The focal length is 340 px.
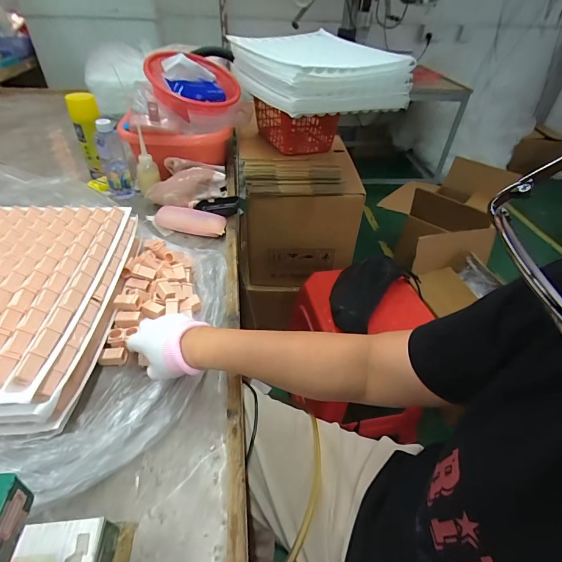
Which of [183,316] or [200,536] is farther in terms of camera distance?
[183,316]

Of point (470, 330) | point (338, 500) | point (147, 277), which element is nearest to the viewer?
point (470, 330)

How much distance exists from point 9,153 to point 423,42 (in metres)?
2.104

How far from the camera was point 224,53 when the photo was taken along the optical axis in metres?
1.109

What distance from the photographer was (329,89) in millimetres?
692

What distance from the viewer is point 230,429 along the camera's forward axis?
41.5 cm

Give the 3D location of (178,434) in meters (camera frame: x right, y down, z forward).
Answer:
(-0.129, 0.194, 0.431)

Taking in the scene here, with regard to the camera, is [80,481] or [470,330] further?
[80,481]

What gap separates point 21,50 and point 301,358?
2.416m

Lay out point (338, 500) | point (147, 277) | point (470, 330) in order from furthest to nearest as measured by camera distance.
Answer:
point (147, 277) > point (338, 500) > point (470, 330)

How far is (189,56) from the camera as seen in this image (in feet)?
2.693

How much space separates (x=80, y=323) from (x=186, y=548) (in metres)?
0.292

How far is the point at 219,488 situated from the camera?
387mm

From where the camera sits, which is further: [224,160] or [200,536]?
[224,160]

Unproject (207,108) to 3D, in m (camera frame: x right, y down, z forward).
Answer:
(-0.172, -0.405, 0.800)

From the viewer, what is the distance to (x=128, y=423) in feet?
1.337

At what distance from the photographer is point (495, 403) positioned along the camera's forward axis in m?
0.258

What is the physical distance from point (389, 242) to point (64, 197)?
1.680 m

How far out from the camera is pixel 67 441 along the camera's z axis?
0.391 m

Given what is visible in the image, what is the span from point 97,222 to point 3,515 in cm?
48.2

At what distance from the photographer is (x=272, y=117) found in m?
0.959

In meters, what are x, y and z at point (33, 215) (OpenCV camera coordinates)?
(-0.437, -0.116, 0.604)

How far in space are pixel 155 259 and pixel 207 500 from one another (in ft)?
1.324
